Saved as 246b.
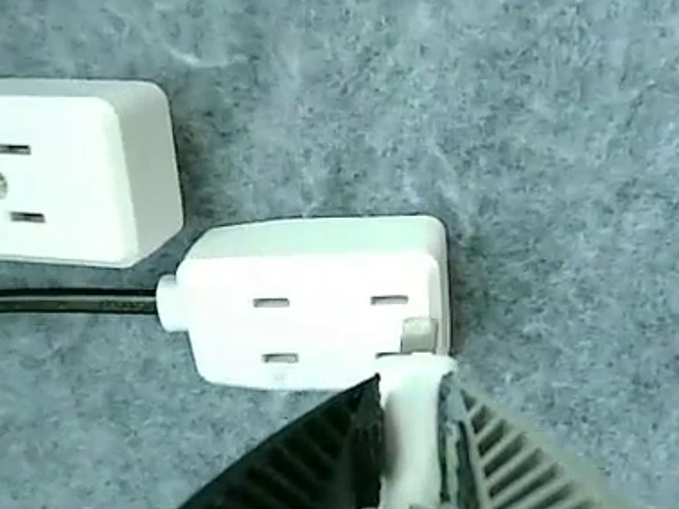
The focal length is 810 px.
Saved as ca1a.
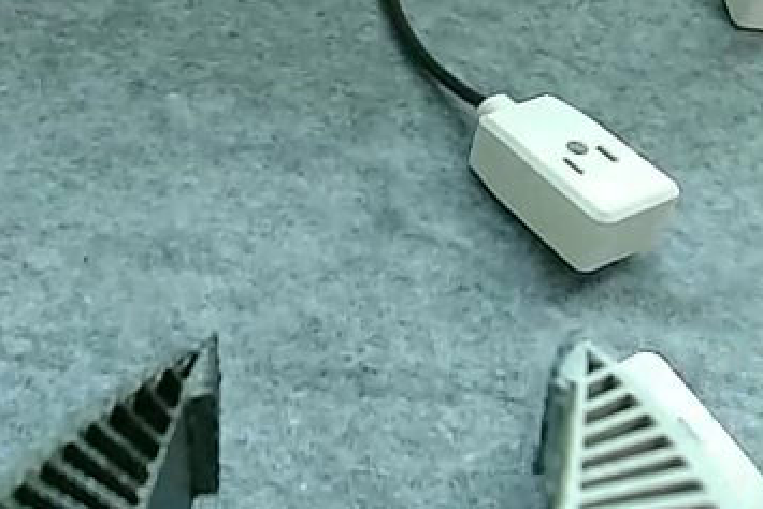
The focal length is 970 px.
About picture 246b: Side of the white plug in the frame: left.
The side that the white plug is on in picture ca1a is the right.
